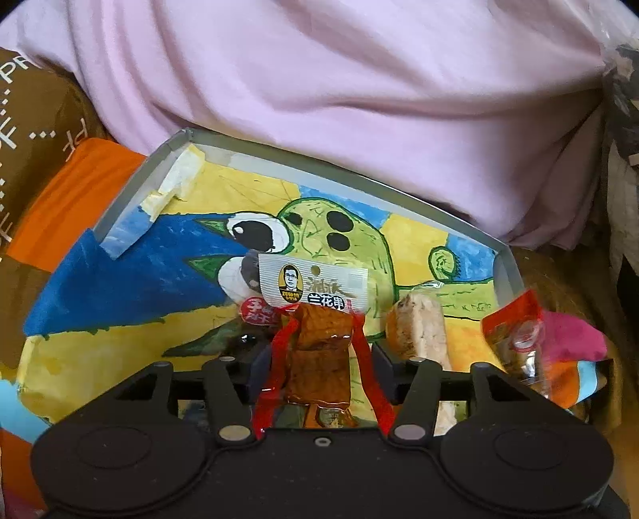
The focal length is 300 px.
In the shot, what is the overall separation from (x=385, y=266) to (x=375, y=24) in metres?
0.210

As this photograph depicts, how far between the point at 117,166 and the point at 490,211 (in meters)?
0.368

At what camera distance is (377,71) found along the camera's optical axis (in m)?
0.206

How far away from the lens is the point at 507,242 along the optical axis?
1.013ft

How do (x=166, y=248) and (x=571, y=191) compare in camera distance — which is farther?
(x=571, y=191)

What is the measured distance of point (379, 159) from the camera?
9.79 inches

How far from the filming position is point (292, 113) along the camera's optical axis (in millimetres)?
221

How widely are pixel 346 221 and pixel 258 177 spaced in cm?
8.7

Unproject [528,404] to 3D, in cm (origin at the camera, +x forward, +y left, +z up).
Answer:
(6.1, -5.6, -3.5)

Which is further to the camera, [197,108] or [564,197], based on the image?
[564,197]

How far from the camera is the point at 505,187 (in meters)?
0.292

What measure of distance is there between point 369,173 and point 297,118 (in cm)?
7.9

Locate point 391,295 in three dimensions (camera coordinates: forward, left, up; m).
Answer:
(0.232, -0.054, -0.016)

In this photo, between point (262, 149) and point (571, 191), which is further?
point (571, 191)

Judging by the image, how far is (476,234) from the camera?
283 millimetres

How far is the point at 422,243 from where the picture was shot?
27.4 cm

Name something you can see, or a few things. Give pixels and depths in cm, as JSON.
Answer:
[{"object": "pink cloth", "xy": [360, 100], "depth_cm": 22.4}, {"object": "small round red sweet", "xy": [258, 317], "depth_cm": 17.9}, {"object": "grey-rimmed tray", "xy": [158, 182], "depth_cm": 20.3}]

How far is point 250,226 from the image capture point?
0.226m
